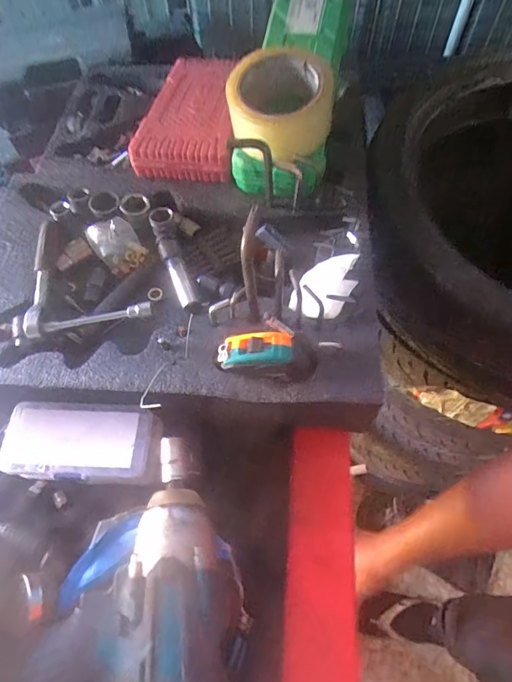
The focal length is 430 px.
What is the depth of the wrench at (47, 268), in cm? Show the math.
Opposite edges: (16, 317), (151, 316)
Real span parallel to the image plane ≈ 13.4 cm
Span in the image = √((151 - 16)² + (317 - 316)²) = 135 px
Depth = focal length · real span / span in the image = 430 · 13.4 / 135 = 42.7 cm
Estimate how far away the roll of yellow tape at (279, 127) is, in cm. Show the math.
Opposite edges: (282, 47), (282, 166)
Real span parallel to the image plane ≈ 12.2 cm
Span in the image = 166 - 47 = 119 px
Depth = focal length · real span / span in the image = 430 · 12.2 / 119 = 44.1 cm
